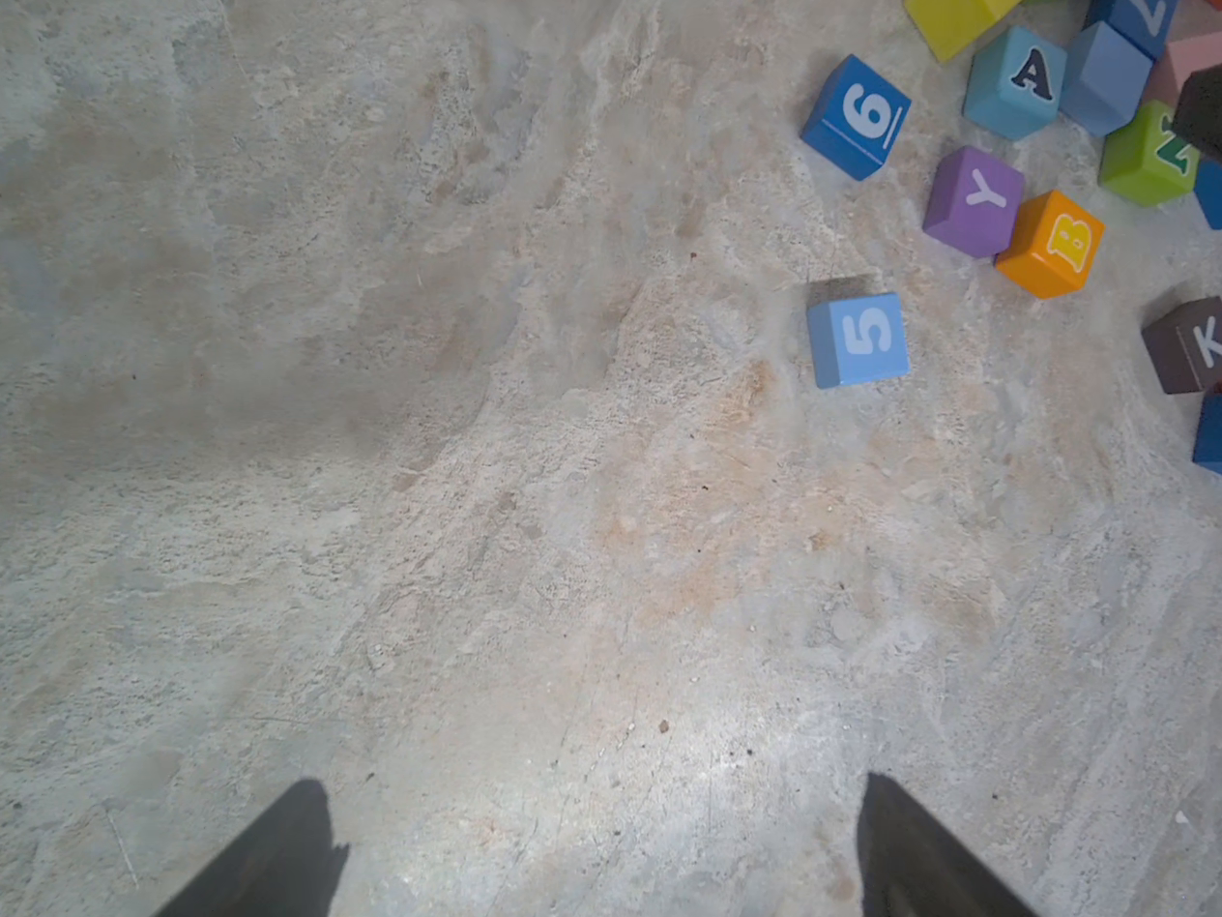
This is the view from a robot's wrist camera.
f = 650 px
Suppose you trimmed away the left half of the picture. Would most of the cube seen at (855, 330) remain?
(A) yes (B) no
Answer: A
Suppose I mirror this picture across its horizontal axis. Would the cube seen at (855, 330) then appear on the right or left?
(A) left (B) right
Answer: B
